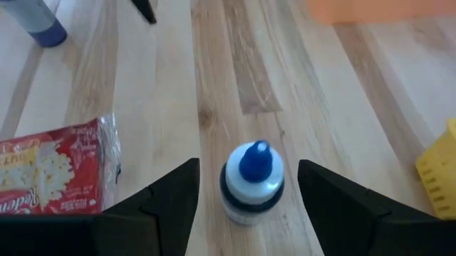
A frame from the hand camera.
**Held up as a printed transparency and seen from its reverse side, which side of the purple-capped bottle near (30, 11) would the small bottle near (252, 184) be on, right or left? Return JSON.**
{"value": "left"}

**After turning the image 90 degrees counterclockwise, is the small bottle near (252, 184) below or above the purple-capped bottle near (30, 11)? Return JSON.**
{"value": "above"}

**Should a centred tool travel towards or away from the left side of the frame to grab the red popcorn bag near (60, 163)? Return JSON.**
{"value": "towards"}

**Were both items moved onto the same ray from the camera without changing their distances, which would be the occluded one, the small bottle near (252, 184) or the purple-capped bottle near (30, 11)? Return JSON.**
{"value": "the purple-capped bottle"}

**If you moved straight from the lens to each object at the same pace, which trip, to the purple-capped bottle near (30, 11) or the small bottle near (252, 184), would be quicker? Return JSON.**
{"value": "the small bottle"}

